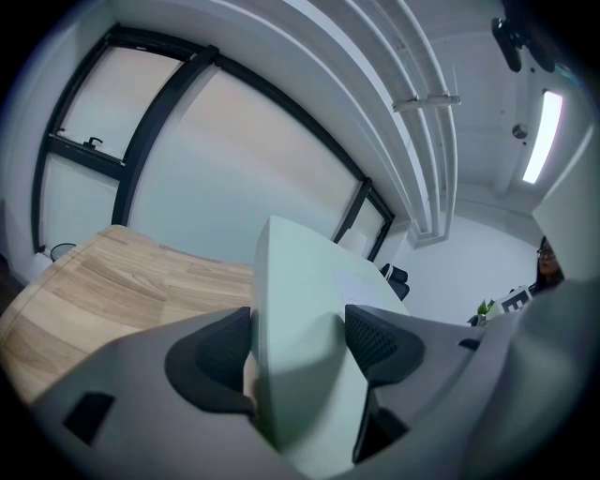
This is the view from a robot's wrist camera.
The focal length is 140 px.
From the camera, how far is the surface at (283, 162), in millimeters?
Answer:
913 mm
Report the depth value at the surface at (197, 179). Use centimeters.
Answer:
68.3 cm
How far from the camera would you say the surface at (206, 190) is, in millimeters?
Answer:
732 mm
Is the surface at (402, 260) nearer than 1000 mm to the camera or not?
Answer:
No
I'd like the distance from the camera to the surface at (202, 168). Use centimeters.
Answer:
67.5 cm
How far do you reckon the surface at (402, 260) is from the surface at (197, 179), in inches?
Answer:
112.8 in
